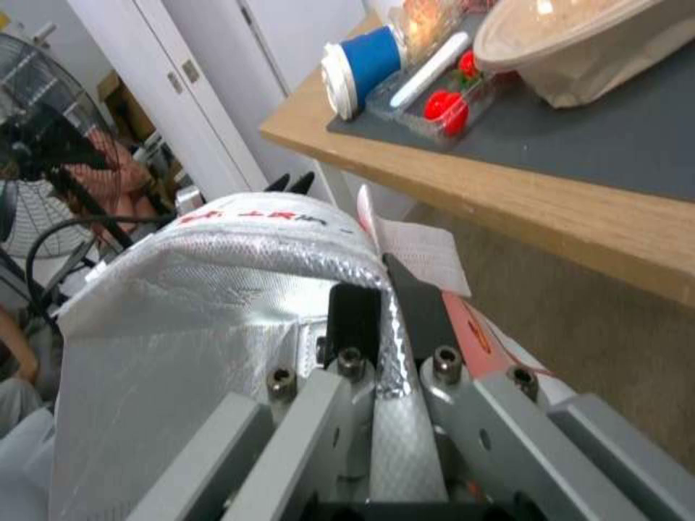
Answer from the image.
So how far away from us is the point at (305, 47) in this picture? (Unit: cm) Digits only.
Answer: 121.2
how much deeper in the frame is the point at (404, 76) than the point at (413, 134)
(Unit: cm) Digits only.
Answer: 7.7
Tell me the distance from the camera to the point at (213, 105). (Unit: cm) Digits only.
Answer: 100.9
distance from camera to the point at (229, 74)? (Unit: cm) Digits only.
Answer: 115.5
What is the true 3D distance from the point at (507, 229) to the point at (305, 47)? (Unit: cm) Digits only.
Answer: 112.0
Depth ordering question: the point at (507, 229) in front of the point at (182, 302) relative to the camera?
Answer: No.
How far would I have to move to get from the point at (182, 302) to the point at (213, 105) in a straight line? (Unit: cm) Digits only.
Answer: 96.0
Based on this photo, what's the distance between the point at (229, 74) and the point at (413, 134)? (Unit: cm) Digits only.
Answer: 94.9
